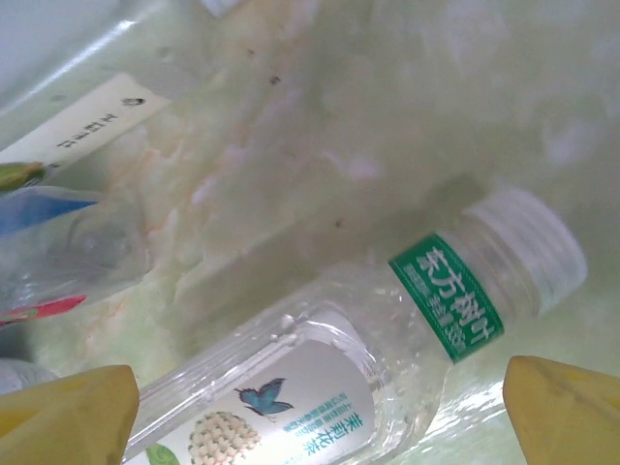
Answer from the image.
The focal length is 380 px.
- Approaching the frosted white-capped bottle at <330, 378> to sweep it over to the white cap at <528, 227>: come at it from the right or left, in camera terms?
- Left.
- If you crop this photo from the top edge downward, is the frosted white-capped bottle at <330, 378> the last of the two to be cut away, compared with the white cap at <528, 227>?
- Yes.
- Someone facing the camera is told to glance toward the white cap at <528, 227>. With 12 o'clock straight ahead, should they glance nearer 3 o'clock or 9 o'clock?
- 9 o'clock.
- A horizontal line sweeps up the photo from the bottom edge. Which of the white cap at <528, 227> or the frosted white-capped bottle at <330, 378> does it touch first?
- The frosted white-capped bottle.
